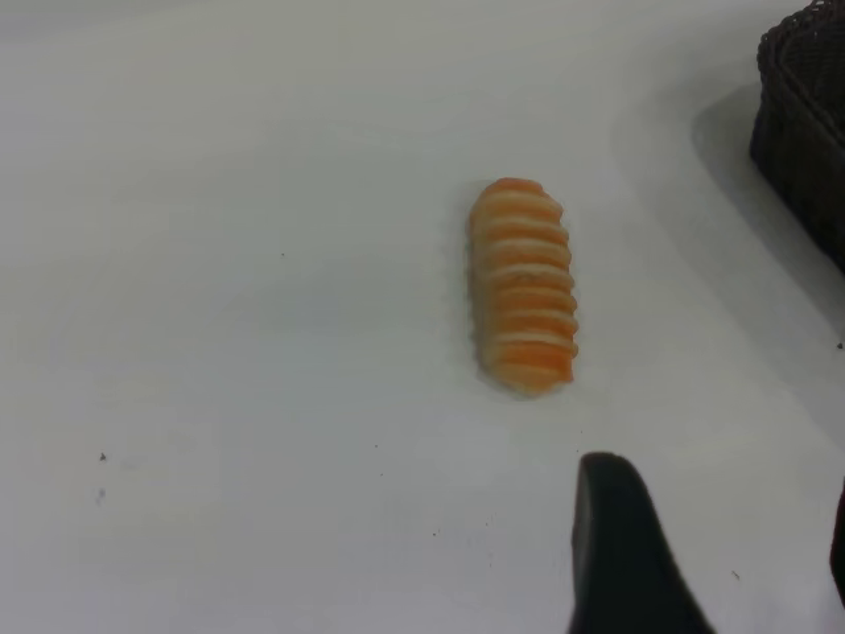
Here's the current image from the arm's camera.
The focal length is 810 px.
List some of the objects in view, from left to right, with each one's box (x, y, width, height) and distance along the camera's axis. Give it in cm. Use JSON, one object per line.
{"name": "orange ridged bread", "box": [469, 178, 109, 217], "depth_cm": 48.7}
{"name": "black mesh basket", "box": [751, 0, 94, 271], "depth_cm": 54.4}

